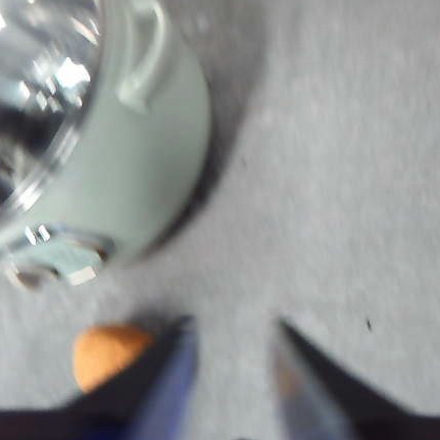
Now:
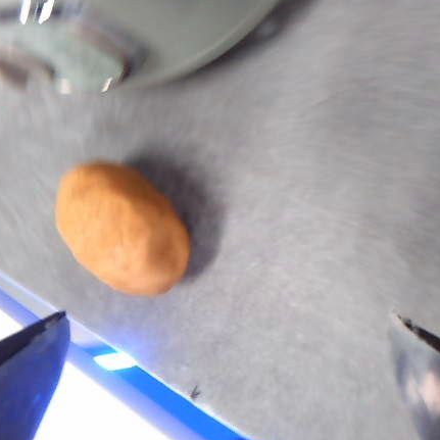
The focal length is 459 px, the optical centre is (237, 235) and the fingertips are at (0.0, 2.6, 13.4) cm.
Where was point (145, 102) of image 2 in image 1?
[129, 276]
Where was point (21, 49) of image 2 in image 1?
[34, 262]
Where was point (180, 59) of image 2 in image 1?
[136, 238]
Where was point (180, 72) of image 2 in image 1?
[142, 247]
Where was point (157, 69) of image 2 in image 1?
[125, 250]
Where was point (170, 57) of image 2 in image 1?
[130, 239]
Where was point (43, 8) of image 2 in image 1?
[40, 233]
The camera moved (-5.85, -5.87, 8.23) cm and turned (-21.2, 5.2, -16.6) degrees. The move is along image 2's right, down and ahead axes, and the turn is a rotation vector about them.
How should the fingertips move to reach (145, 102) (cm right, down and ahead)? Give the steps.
Match in image 1: (129, 276)
Lens distortion: small
With the camera's turn undone = (129, 276) rotated by (21.2, -5.2, 16.6) degrees = (95, 61)
Disparity in x = 95 - 145 = -50 px
Pixels from centre = 95 - 237 = -142 px
Depth = (focal length * move right - pixels from centre * move ahead) / disparity = (459 * (-5.85) - (-142) * 8.23) / (-50) = (-2685.15 - (-1168.66)) / (-50) = -1516.49 / (-50) = 30.3 cm
Right of the camera = (x - centre x) * depth / focal length = (145 - 237) * 30.3 / 459 = -6.1 cm
Down from the camera = (y - centre y) * depth / focal length = (102 - 235) * 30.3 / 459 = -8.8 cm
Offset = (right, down, depth) - fingertips = (-6.1, -8.8, 30.3) - (0.0, 2.6, 13.4) = (-6.1, -11.4, 16.9) cm
Between the fingers? no
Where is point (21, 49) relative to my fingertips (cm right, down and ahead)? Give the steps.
Match in image 1: (34, 262)
Lens distortion: small
With the camera's turn undone = (34, 262) rotated by (21.2, -5.2, 16.6) degrees = (-8, 11)
Disparity in y = 11 - 49 = -38 px
Pixels from centre = 11 - 235 = -224 px
Depth = (focal length * move down - pixels from centre * move ahead) / disparity = (459 * (-5.87) - (-224) * 8.23) / (-38) = (-2694.33 - (-1843.52)) / (-38) = -850.81 / (-38) = 22.4 cm
Right of the camera: about -10.4 cm
Down from the camera: about -9.0 cm
Offset = (right, down, depth) - fingertips = (-10.4, -9.0, 22.4) - (0.0, 2.6, 13.4) = (-10.4, -11.6, 9.0) cm
Between the fingers? no
